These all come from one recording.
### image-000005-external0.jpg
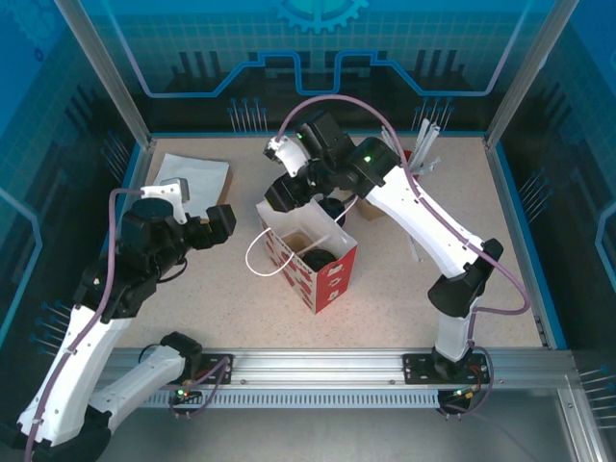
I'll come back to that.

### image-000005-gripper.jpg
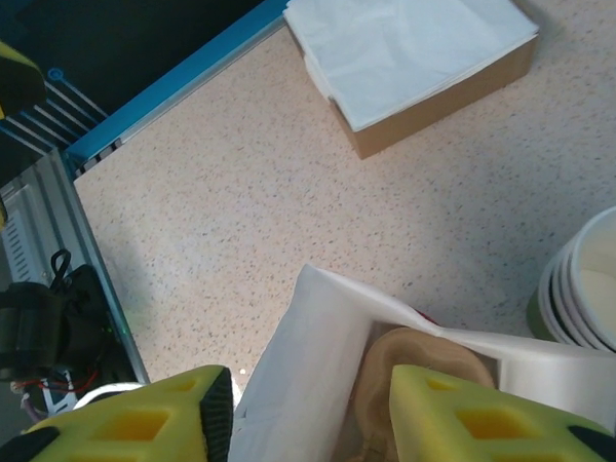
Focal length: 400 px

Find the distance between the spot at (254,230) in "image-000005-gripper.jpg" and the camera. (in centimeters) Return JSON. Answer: {"answer_cm": 47}
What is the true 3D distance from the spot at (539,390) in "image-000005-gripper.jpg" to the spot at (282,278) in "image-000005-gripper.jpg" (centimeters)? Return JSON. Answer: {"answer_cm": 33}
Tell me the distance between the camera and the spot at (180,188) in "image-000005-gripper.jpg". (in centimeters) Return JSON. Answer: {"answer_cm": 52}
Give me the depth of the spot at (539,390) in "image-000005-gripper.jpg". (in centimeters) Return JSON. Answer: {"answer_cm": 13}
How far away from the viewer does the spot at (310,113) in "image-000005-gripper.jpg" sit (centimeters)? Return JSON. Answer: {"answer_cm": 50}
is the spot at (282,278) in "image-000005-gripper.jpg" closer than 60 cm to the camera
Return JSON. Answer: {"answer": true}
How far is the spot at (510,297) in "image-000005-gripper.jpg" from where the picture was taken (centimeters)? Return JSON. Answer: {"answer_cm": 38}
